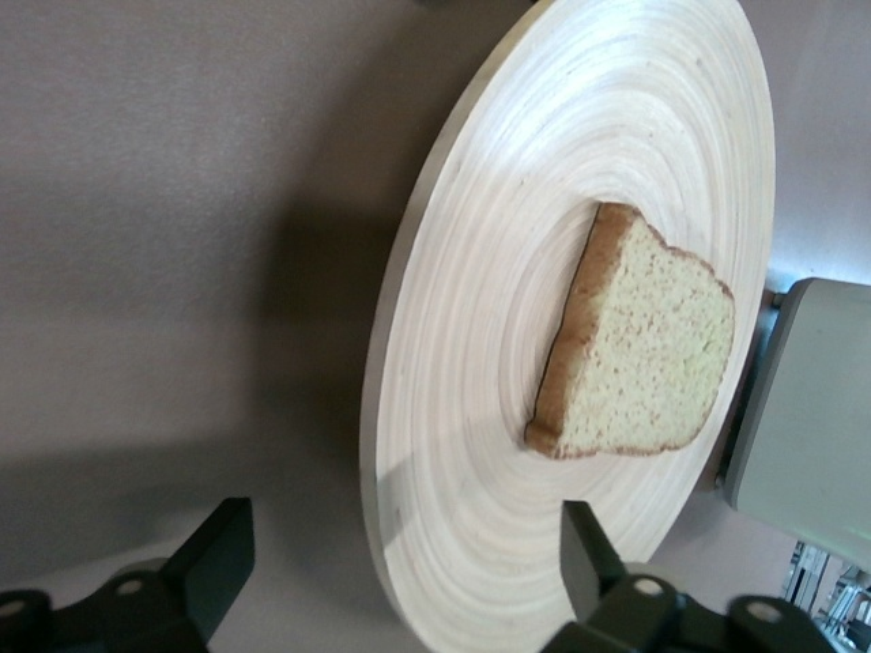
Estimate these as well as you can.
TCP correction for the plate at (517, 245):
Right: 4.0 cm; up: 9.2 cm
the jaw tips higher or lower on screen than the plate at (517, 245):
Lower
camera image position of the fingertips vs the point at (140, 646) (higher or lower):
Higher
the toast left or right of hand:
Right
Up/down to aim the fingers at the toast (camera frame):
Up
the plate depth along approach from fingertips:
4.6 cm
